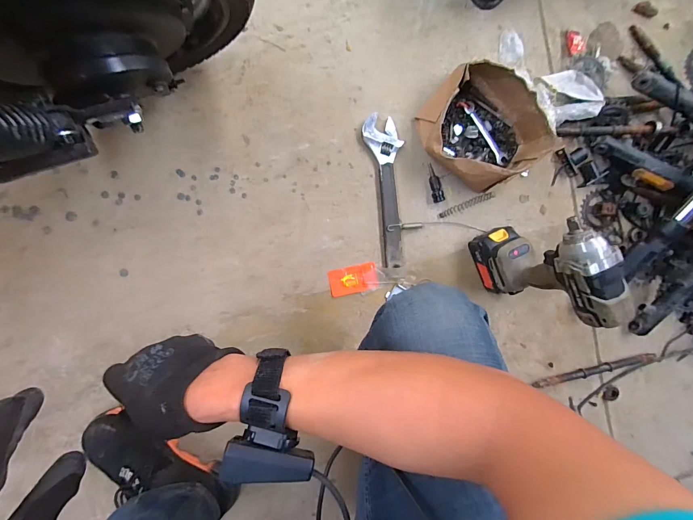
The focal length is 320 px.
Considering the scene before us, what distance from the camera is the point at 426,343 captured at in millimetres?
286

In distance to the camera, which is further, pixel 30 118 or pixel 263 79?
pixel 263 79

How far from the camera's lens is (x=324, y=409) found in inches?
9.17

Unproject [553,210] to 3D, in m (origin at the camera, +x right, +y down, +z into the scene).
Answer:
(0.421, -0.101, 0.658)

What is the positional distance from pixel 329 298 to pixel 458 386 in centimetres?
40.6

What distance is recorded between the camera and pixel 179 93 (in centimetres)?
53.7

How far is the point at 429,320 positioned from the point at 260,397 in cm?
15.4

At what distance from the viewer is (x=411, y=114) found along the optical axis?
0.599m

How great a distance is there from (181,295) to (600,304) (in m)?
0.631

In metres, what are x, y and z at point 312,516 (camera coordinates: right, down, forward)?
(-0.066, 0.501, 0.631)

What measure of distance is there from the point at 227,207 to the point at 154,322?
0.781 feet

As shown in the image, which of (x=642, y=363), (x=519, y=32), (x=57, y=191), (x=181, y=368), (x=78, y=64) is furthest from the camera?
(x=642, y=363)

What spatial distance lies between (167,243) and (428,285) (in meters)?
0.454

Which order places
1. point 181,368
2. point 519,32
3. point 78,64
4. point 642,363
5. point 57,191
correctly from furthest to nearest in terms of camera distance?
point 642,363 → point 519,32 → point 57,191 → point 78,64 → point 181,368

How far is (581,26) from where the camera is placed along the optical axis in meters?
0.646

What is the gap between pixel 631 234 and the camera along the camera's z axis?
67.8 centimetres

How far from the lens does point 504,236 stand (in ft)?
1.915

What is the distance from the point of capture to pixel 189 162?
0.552m

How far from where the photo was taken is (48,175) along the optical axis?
0.519 meters

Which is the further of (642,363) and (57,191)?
(642,363)

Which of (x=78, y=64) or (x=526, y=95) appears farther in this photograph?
(x=526, y=95)

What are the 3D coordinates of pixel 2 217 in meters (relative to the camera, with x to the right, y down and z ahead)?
(-0.550, -0.067, 0.518)

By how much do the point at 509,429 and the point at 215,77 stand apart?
631mm
